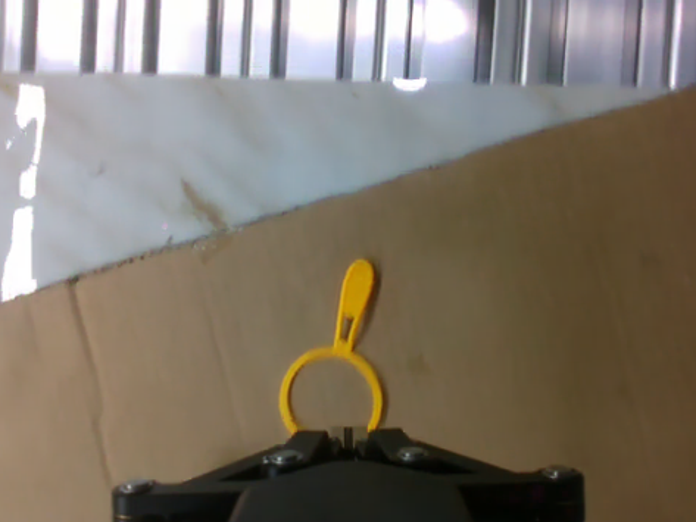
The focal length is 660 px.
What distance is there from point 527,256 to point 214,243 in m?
0.177

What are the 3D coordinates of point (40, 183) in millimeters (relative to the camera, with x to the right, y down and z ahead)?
(-183, -47, 401)

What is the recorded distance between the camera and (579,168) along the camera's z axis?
0.351m

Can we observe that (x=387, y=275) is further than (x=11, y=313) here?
No

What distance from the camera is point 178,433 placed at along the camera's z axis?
38.8cm

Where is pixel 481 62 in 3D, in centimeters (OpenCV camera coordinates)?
(7.3, -10.9, 36.2)

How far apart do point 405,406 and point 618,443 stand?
0.113 metres

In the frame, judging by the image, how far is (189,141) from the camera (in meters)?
0.387

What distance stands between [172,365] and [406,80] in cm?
21.1

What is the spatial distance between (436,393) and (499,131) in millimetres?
147

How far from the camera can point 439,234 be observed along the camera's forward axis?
363 mm

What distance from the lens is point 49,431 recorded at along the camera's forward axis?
40.1 centimetres

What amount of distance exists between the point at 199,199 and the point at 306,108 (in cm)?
8.2

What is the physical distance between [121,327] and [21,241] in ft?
0.267

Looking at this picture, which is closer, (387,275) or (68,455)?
(387,275)

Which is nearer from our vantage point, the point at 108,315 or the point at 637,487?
the point at 637,487

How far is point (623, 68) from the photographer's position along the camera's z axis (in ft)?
1.152

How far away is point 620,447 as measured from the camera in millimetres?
349

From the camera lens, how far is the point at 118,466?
1.293ft

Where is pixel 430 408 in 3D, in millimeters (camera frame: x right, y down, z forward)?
(45, 81, 365)

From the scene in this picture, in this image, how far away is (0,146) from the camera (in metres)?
0.404
